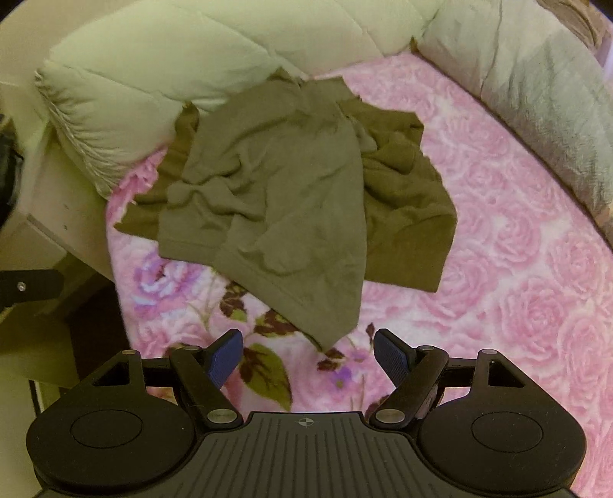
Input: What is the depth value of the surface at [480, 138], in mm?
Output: 413 millimeters
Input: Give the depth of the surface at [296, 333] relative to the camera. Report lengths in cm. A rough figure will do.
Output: 30 centimeters
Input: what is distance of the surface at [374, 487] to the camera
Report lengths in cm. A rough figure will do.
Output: 4 centimeters
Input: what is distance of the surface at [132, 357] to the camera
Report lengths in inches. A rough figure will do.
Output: 3 inches
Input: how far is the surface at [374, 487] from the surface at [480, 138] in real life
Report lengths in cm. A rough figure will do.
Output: 55 centimeters
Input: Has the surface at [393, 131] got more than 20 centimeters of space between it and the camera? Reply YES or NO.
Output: YES
